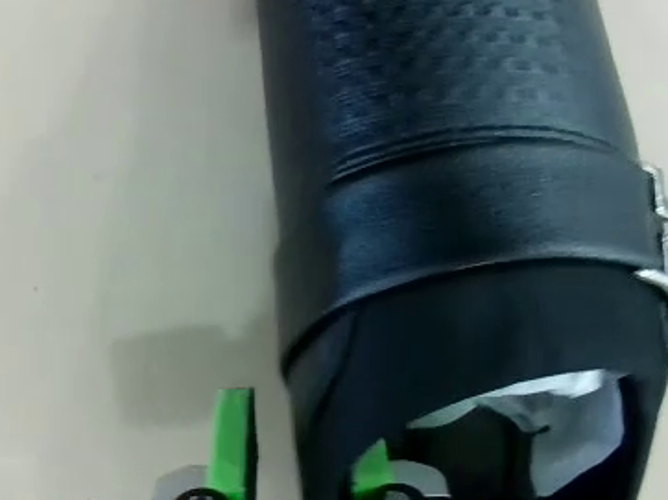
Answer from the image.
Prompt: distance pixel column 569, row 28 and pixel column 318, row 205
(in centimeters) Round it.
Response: 6 cm

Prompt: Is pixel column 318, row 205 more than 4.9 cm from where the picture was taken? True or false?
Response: true

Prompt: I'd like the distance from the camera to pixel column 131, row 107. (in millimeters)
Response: 173 mm

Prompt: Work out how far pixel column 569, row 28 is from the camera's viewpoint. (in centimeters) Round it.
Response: 12 cm

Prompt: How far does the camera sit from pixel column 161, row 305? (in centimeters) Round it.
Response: 19 cm

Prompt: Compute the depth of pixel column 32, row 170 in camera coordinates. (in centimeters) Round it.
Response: 17 cm

